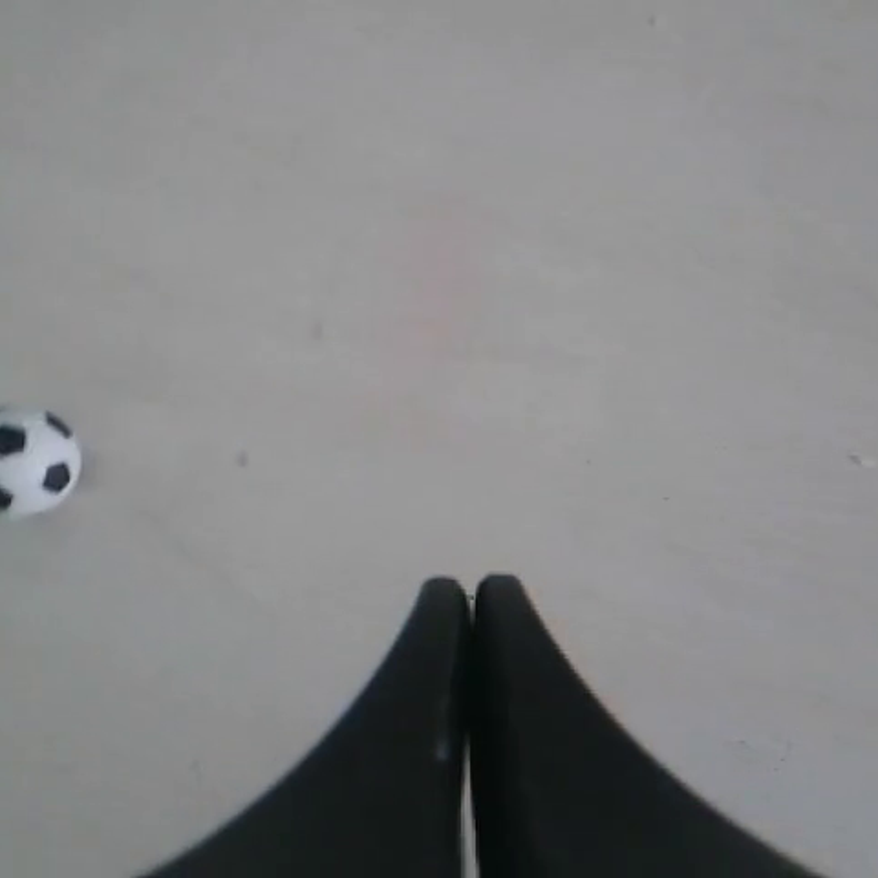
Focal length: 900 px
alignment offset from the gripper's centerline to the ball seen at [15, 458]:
Left: 13.1 centimeters, then down: 3.5 centimeters
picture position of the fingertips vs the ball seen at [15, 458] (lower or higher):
Lower
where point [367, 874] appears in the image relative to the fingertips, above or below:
Below
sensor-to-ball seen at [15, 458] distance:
26.2 centimeters
